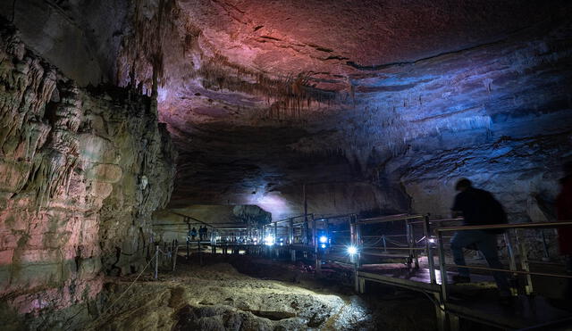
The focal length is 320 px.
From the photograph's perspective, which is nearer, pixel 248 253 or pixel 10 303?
pixel 10 303

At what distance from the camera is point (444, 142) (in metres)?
14.2

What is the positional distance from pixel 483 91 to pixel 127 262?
12.4 m

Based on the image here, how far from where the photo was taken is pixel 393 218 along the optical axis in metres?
6.14

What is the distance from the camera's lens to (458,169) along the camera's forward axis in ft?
44.8

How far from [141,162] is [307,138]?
748 centimetres

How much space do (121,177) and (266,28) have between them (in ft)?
17.6

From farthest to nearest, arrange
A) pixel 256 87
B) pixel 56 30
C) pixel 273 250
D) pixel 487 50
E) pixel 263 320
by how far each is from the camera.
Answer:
pixel 273 250 → pixel 256 87 → pixel 487 50 → pixel 56 30 → pixel 263 320

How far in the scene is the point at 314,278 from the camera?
8289 mm

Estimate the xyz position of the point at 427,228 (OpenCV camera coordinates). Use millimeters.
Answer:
(2330, 1044, 5262)

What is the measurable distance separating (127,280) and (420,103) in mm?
10907

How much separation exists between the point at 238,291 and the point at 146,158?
5558 mm

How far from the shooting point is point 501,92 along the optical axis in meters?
10.8

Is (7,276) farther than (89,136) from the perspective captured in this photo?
No

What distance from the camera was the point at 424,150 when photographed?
48.8 feet

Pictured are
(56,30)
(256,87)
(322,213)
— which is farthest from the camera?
(322,213)

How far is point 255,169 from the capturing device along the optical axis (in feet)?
58.5

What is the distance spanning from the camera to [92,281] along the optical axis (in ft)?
23.4

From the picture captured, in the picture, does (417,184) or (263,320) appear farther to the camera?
(417,184)

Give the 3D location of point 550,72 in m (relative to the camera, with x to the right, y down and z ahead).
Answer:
(7.84, -2.75, 9.47)

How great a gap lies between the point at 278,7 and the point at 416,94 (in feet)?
21.0

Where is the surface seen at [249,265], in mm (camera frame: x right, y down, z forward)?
(-1328, 3672, 11734)

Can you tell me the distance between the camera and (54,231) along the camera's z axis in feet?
20.7
